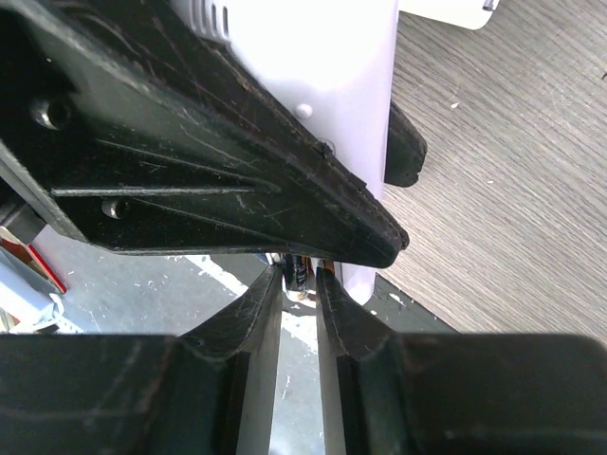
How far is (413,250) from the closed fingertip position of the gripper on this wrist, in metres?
0.13

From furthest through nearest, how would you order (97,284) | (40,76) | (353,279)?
(97,284) > (353,279) > (40,76)

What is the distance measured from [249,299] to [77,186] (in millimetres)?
51

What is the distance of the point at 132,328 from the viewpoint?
499mm

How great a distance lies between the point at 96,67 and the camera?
6.3 centimetres

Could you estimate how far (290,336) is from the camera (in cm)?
36.9

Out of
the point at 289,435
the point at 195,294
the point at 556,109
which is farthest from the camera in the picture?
the point at 289,435

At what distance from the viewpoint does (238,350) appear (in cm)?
6.4

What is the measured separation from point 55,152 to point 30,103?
11mm

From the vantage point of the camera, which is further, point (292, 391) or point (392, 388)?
point (292, 391)

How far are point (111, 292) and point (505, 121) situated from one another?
0.46m

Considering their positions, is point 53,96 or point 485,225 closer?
point 53,96

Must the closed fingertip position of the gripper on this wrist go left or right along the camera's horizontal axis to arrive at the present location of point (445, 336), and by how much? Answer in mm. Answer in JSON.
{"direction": "right", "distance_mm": 16}

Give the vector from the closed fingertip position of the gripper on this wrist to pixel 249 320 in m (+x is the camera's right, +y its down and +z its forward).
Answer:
(-0.010, 0.004, -0.061)

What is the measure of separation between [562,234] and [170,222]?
214 millimetres

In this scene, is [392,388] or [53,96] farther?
[53,96]

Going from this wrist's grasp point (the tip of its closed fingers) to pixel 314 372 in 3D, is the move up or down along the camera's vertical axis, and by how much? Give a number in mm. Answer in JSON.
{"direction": "down", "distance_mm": 135}

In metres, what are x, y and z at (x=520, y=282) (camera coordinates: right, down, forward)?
(0.139, 0.035, 0.238)

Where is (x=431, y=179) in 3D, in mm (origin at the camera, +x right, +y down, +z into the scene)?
(75, -28, 222)

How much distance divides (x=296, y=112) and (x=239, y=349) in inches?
1.78

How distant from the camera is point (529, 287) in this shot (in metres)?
0.24

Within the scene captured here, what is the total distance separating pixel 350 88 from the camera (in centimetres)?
6.8

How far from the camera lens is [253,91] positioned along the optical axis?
0.216 feet

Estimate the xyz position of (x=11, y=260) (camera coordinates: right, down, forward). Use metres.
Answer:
(-0.407, 0.046, 0.511)

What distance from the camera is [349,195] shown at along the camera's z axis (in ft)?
0.26

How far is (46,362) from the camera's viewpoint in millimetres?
33
